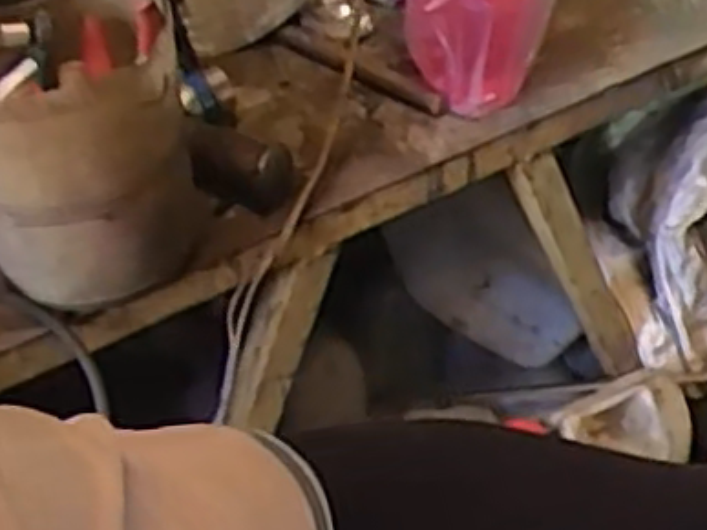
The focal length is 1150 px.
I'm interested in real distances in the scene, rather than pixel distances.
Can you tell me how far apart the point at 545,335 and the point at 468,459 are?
0.532m

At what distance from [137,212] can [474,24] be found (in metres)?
0.261

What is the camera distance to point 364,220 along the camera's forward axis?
0.772 metres

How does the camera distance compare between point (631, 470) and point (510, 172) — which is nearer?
point (631, 470)

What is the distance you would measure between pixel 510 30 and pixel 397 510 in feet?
1.116

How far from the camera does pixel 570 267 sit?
942 millimetres

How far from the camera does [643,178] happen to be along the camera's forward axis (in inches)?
41.67

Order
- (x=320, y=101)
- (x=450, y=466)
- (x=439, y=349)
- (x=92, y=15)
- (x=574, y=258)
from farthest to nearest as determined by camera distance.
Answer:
(x=439, y=349), (x=574, y=258), (x=320, y=101), (x=92, y=15), (x=450, y=466)

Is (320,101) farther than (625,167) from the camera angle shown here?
No

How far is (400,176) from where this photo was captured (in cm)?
77.8

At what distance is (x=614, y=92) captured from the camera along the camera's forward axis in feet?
2.800

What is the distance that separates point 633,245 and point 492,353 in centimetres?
17.2

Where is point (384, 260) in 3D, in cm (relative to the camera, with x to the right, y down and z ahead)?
(2.7, -0.4, 100.6)

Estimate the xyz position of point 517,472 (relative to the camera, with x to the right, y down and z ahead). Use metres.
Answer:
(0.079, 0.099, 0.554)

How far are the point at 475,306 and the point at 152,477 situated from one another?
690 millimetres

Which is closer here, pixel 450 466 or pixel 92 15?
pixel 450 466

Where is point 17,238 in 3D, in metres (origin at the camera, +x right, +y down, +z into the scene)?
(-0.182, -0.015, 0.630)

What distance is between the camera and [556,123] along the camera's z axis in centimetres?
82.0

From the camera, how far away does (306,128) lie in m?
0.816

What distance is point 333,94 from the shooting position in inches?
32.87

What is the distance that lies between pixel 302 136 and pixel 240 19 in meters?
0.159

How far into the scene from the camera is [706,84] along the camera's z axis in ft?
3.496

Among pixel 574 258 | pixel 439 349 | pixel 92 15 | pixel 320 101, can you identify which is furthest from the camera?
pixel 439 349
